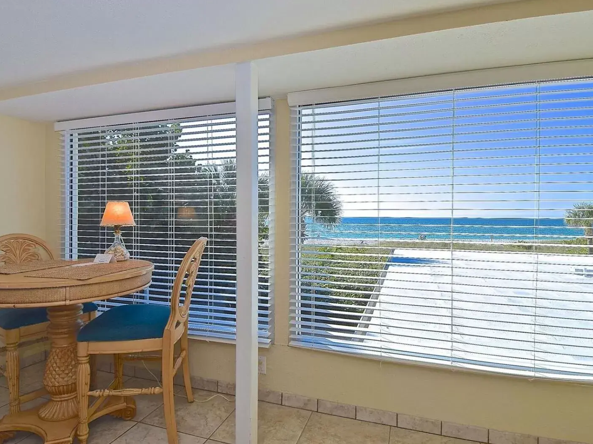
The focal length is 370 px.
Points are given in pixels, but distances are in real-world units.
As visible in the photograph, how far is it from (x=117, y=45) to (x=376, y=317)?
217 centimetres

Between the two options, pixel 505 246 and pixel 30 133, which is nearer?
pixel 505 246

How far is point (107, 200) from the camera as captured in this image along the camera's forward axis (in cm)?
311

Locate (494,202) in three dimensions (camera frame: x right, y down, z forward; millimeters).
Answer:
(1140, -115, 2147)

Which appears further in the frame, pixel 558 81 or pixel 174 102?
pixel 174 102

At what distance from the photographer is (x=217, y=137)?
270 cm

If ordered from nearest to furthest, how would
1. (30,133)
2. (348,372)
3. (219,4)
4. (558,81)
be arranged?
(219,4) → (558,81) → (348,372) → (30,133)

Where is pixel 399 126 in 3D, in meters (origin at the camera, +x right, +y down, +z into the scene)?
(0.64, -0.60, 2.32)

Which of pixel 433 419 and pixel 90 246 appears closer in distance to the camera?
pixel 433 419

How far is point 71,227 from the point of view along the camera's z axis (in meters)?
3.26

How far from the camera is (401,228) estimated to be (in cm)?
234

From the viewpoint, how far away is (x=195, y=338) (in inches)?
107

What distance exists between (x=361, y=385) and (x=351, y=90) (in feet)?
6.30

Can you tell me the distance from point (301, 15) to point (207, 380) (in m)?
2.51

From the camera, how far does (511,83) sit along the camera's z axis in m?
2.11

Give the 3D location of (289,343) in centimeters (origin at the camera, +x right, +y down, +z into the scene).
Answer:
(-5, 85, 256)

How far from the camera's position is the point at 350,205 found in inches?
95.7

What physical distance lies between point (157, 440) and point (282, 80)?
7.52 feet

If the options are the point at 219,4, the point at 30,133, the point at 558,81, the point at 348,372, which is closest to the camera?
the point at 219,4

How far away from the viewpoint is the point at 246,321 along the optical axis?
6.60ft

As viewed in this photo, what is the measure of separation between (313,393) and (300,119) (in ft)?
6.18

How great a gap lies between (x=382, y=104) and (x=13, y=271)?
2438mm

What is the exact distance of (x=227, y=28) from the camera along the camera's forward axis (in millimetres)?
1771
